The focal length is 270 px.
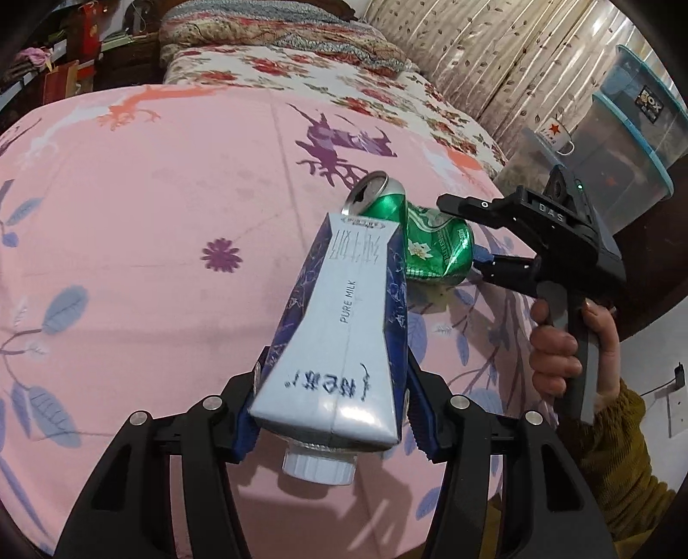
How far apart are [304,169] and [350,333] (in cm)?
20.3

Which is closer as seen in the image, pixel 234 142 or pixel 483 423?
pixel 483 423

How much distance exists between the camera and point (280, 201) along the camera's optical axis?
202 mm

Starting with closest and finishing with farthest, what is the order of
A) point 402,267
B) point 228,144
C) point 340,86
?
point 402,267, point 228,144, point 340,86

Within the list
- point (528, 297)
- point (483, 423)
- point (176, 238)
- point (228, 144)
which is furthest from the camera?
point (528, 297)

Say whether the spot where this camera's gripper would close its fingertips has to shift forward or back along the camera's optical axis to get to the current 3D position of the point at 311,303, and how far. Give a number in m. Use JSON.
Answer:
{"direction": "back", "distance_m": 0.032}

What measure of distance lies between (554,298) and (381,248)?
163 mm

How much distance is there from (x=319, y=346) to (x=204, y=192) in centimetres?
16.3

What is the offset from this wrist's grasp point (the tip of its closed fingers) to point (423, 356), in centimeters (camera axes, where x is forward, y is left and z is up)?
(5.2, -6.3, -1.4)

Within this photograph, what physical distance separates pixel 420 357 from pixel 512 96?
62.05 inches

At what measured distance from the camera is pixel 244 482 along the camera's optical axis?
0.333ft

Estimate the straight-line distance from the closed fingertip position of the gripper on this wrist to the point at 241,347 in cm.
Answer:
5.3

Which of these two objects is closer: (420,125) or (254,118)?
(254,118)

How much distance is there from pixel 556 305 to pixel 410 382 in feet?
0.541

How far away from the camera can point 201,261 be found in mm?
149

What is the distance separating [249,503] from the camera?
9.6 centimetres

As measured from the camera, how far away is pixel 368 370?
0.081 metres

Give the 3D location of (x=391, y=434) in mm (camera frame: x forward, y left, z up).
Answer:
(70, -16, -44)

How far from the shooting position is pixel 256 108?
0.287m

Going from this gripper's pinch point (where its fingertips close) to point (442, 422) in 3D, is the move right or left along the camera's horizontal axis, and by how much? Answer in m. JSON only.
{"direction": "right", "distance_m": 0.034}

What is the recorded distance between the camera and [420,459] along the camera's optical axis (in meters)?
0.143

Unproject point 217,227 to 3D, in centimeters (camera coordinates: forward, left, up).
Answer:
(16.6, 8.3, 4.3)

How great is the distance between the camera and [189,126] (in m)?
0.217

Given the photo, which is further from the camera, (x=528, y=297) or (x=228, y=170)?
(x=528, y=297)

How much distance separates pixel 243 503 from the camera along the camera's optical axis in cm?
9.5

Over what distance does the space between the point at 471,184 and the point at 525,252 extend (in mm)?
169

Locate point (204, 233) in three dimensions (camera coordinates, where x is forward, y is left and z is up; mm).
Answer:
(160, 90, 38)
